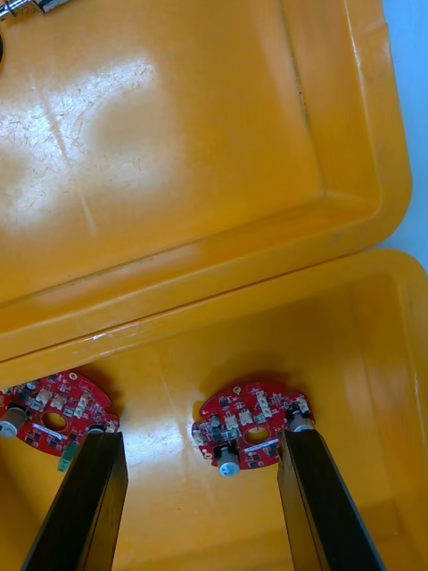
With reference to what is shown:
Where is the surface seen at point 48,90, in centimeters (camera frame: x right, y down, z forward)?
(-9.5, -11.3, 21.0)

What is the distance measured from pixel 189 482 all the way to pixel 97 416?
0.100 m

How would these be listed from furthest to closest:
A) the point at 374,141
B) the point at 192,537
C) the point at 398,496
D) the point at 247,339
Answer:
1. the point at 192,537
2. the point at 398,496
3. the point at 247,339
4. the point at 374,141

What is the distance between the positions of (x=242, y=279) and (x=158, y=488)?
219mm

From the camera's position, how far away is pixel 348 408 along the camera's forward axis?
0.894 ft

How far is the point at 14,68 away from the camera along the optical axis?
20.6cm

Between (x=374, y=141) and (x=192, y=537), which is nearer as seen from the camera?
(x=374, y=141)

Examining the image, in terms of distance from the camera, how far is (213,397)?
0.253m

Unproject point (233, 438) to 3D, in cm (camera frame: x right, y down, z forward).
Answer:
(2.1, 12.4, 26.7)

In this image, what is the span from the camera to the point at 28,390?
25.3 cm

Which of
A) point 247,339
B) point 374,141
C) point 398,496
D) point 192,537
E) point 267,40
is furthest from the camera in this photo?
point 192,537

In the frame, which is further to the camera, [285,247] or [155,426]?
[155,426]

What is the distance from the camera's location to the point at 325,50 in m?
0.170

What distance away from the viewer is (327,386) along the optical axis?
0.267 metres

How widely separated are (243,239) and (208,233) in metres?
0.039

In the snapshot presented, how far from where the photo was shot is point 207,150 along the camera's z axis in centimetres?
22.0

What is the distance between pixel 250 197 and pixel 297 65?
0.267 ft

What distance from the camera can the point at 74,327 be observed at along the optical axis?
18.4cm

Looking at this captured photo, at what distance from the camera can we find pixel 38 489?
294 mm

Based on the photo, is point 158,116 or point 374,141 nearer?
point 374,141

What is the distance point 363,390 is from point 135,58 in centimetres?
27.8

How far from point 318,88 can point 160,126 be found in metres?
0.094

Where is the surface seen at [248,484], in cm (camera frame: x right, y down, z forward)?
(3.6, 17.4, 29.2)
